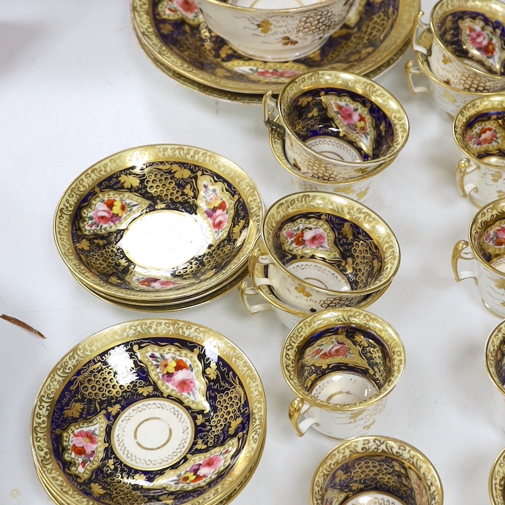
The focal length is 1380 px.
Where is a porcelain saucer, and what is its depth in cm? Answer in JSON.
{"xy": [249, 75], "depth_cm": 98.3}
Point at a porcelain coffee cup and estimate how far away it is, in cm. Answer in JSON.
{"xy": [374, 503], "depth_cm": 81.6}
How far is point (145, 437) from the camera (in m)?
0.832
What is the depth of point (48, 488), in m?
0.801
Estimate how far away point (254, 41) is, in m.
0.966
